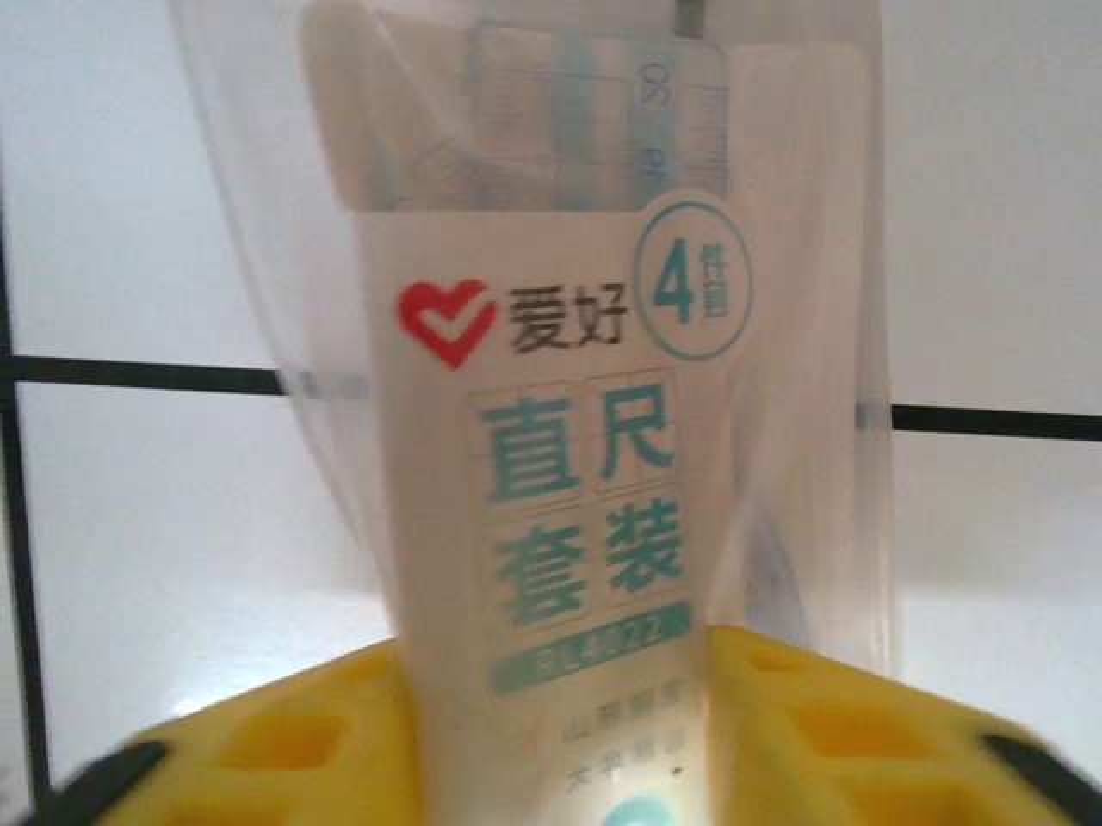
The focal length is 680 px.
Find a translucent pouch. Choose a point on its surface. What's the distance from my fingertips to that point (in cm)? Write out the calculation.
Where the fingertips would meet: at (565, 671), depth ≈ 9.3 cm
Translucent pouch: at (560, 248), depth ≈ 7.3 cm
Ahead = object depth - fingertip depth = 7.3 - 9.3 = -2.0 cm
Right of the fingertips ≈ -0.1 cm
Down from the fingertips ≈ -5.3 cm
Distance = √(ahead² + right² + down²) = √((-2.0)² + (-0.1)² + (-5.3)²) = 5.7 cm
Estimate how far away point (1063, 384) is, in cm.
10.2
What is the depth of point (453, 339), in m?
0.070
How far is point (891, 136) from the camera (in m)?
0.096
